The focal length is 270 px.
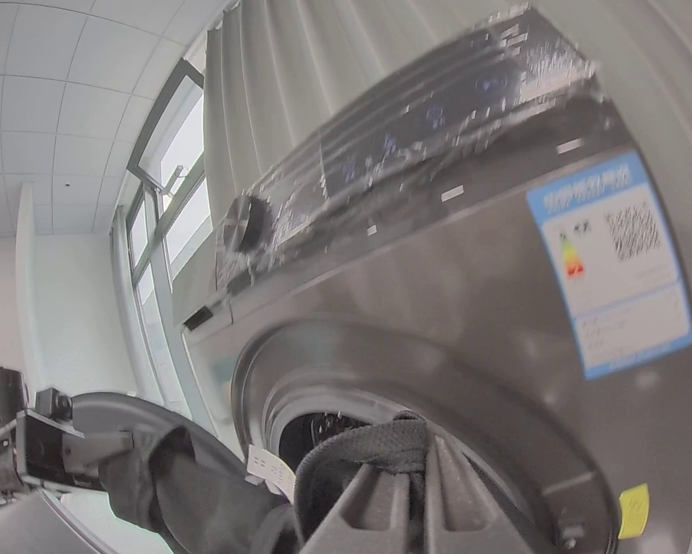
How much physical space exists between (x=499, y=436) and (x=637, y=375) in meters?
0.096

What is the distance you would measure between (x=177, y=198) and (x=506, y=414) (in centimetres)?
272.9

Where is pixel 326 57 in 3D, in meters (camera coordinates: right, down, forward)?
(-0.110, -0.805, 0.855)

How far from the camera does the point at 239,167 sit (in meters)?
1.165

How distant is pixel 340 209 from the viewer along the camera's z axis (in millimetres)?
188

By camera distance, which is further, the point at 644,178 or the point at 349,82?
the point at 349,82

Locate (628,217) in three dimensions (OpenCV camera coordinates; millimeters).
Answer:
(136, -31, 87)

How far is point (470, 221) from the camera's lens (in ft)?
0.458

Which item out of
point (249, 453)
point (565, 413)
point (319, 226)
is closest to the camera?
point (565, 413)

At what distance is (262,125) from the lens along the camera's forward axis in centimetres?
106.6

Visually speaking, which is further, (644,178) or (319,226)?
(319,226)

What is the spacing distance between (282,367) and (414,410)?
14.8 centimetres

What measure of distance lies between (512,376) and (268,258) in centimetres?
21.1

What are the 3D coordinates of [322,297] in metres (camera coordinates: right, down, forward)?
(-0.019, 0.016, 0.215)

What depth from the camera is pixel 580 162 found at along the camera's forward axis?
99mm

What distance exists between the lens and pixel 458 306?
0.491 feet

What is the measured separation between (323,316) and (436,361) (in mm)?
95

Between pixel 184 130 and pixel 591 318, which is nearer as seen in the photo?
pixel 591 318

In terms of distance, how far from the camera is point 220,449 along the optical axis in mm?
340

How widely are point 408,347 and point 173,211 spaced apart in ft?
9.079

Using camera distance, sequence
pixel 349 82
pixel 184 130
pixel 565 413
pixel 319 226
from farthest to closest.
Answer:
1. pixel 184 130
2. pixel 349 82
3. pixel 319 226
4. pixel 565 413

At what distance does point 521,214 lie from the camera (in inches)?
4.80

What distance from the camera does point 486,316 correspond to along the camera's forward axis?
0.140 meters
